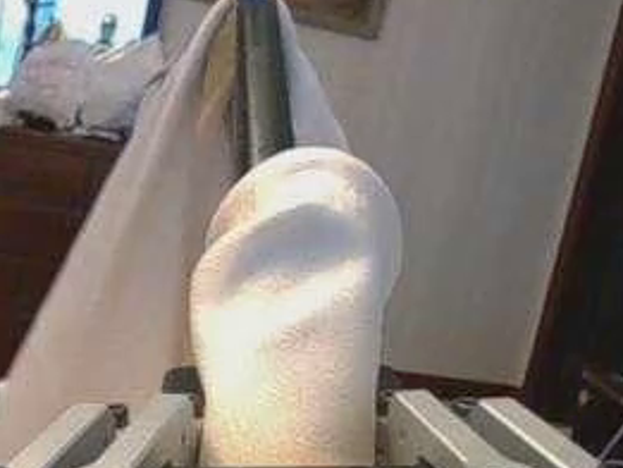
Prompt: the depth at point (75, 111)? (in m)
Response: Depth: 3.043 meters.

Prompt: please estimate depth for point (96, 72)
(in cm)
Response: Approximately 304.4 centimeters.

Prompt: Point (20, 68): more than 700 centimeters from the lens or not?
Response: no

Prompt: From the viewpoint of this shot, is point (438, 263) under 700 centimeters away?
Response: yes

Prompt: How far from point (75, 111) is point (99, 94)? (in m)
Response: Roughly 0.101 meters.

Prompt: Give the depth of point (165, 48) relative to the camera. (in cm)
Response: It's about 311.3 centimeters away.

